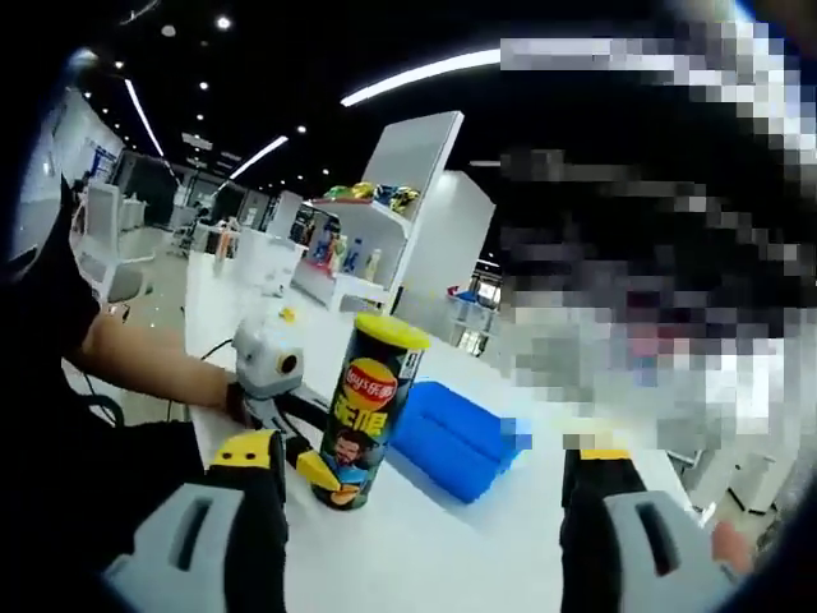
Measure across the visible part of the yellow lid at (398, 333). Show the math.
Physical span: about 6.4 cm
Endpoints: (358, 315), (426, 347)
Apparent span = sqrt((426 - 358)^2 + (347 - 315)^2) = 75 px
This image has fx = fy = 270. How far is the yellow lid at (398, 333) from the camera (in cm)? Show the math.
Distance from the camera = focal length * physical span / apparent span = 270 * 6.4 / 75 = 23.0 cm
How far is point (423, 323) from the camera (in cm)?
323.6
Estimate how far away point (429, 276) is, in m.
3.263
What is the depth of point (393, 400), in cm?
21.2
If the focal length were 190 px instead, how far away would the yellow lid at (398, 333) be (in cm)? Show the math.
Distance from the camera = focal length * physical span / apparent span = 190 * 6.4 / 75 = 16.2 cm
